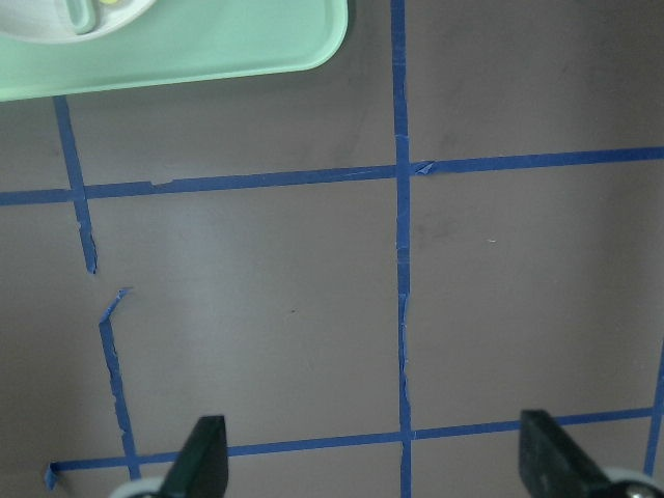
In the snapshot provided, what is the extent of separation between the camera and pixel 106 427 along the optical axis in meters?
0.414

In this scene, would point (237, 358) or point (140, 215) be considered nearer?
point (140, 215)

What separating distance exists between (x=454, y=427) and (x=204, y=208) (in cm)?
29.4

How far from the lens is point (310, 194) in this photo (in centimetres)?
36.8

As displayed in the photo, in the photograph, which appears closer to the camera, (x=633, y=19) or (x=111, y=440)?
(x=633, y=19)

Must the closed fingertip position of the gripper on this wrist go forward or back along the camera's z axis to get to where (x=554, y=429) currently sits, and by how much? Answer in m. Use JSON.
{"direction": "back", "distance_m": 0.030}

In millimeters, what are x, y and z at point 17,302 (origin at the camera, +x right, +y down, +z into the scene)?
(-248, 41, 376)

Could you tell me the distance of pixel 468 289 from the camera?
15.74 inches

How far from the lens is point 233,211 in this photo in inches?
14.47

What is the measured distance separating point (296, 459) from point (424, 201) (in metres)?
0.257

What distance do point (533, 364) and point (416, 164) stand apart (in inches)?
8.25

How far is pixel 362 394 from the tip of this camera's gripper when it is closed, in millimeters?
270

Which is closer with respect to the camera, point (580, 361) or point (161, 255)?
point (161, 255)

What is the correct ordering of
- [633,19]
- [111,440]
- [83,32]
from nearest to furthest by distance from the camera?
[83,32] < [633,19] < [111,440]

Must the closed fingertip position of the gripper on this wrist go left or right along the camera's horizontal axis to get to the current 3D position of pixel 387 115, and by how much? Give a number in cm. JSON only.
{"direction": "right", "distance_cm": 2.8}

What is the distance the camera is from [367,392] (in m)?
0.421

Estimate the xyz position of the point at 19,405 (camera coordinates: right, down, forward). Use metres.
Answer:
(-0.264, 0.130, 0.402)

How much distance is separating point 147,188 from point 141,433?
215mm

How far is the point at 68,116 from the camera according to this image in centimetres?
34.0

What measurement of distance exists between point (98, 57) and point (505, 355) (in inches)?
15.53

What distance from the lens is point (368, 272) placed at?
0.389m

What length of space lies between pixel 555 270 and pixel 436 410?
0.160 meters

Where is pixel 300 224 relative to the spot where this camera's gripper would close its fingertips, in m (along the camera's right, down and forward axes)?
(-0.038, -0.078, 0.214)

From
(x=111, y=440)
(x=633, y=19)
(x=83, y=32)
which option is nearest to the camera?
(x=83, y=32)

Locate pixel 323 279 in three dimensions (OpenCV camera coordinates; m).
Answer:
(-0.008, 0.023, 0.388)

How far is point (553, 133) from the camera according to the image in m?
0.367

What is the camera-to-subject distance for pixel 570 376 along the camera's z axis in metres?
0.431
